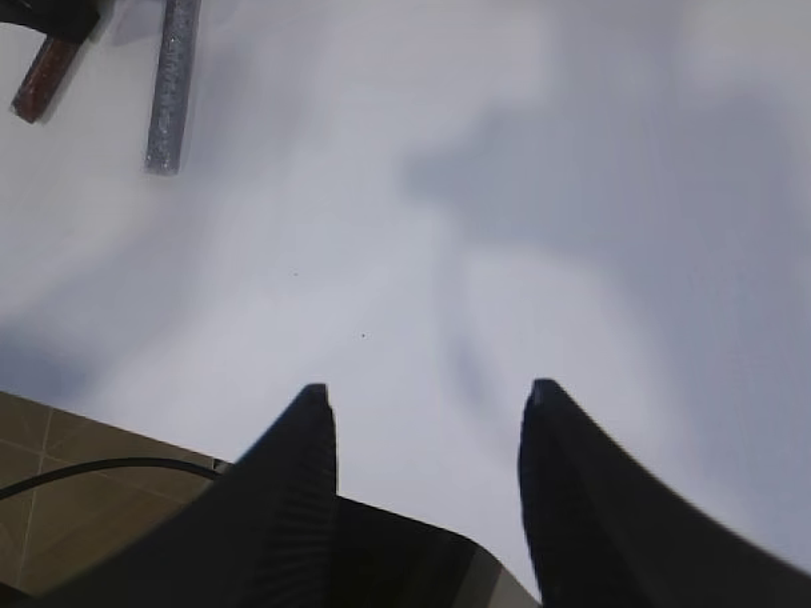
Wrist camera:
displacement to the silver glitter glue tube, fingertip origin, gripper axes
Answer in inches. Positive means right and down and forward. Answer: (-5.1, -0.2, +10.2)
